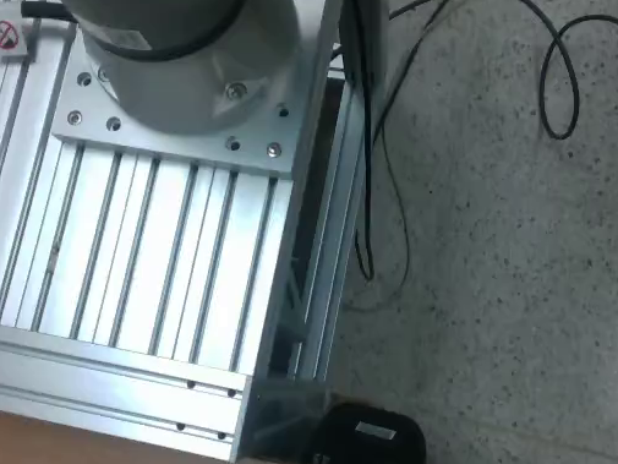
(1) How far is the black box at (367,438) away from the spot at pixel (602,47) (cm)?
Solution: about 84.2 centimetres
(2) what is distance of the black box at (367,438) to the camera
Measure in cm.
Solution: about 83.7 centimetres
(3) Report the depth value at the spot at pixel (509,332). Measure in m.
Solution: about 1.235 metres
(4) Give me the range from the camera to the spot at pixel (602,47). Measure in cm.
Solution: about 131.0 centimetres
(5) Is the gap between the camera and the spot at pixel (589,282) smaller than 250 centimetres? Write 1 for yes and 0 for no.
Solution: 1
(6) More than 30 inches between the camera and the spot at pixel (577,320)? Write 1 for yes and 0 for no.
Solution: 1
